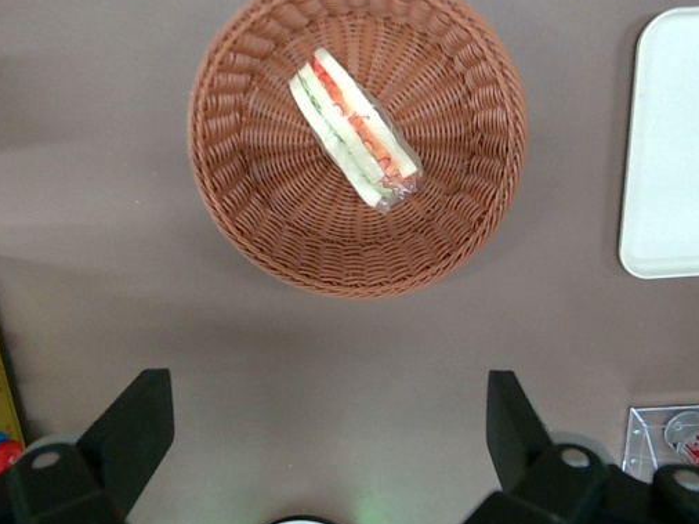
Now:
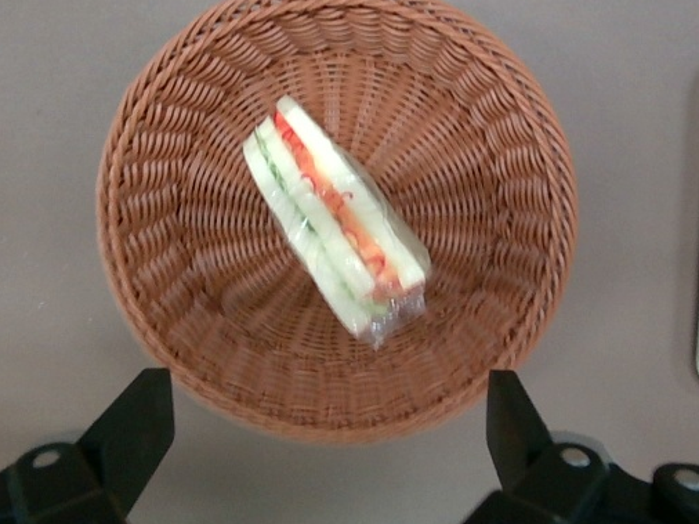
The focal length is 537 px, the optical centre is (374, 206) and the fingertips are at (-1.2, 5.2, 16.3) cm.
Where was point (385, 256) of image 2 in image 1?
[390, 156]
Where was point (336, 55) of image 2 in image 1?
[356, 18]
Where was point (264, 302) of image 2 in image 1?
[301, 200]
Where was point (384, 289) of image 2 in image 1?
[390, 177]
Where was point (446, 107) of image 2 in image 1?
[436, 56]
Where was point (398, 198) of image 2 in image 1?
[400, 123]
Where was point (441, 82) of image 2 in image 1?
[432, 38]
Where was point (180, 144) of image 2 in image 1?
[242, 82]
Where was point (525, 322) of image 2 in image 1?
[489, 213]
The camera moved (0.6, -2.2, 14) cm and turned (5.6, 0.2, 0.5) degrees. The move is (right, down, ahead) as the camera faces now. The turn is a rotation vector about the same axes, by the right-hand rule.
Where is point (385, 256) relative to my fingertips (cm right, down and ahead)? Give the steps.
In image 1: (390, 156)
Lens distortion: small
Without the rotation = (390, 156) rotated by (-5.6, -0.2, -0.5) degrees = (388, 209)
Parallax in y = 209 - 256 = -47 px
Pixels from centre = 209 - 206 = 3 px
Depth = (focal length * move down - pixels from centre * move ahead) / parallax = (537 * (-2.2) - 3 * 14) / (-47) = (-1181.4 - 42) / (-47) = -1223.4 / (-47) = 26.0 cm
Right of the camera = (x - centre x) * depth / focal length = (385 - 374) * 26.0 / 537 = 0.5 cm
Down from the camera = (y - centre y) * depth / focal length = (256 - 206) * 26.0 / 537 = 2.4 cm
Offset = (right, down, depth) - fingertips = (0.5, 2.4, 26.0) - (-1.2, 5.2, 16.3) = (1.7, -2.8, 9.7) cm
If I closed now, would that point be between the fingertips? no
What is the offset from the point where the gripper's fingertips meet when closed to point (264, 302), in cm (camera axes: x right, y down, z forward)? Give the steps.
In image 1: (301, 200)
Lens distortion: small
Without the rotation = (301, 200) rotated by (-5.6, -0.2, -0.5) degrees = (299, 253)
Parallax in y = 253 - 302 = -49 px
Pixels from centre = 253 - 206 = 47 px
Depth = (focal length * move down - pixels from centre * move ahead) / parallax = (537 * (-2.2) - 47 * 14) / (-49) = (-1181.4 - 658) / (-49) = -1839.4 / (-49) = 37.5 cm
Right of the camera = (x - centre x) * depth / focal length = (264 - 374) * 37.5 / 537 = -7.7 cm
Down from the camera = (y - centre y) * depth / focal length = (302 - 206) * 37.5 / 537 = 6.7 cm
Offset = (right, down, depth) - fingertips = (-7.7, 6.7, 37.5) - (-1.2, 5.2, 16.3) = (-6.5, 1.5, 21.2) cm
If I closed now, would that point be between the fingertips? no
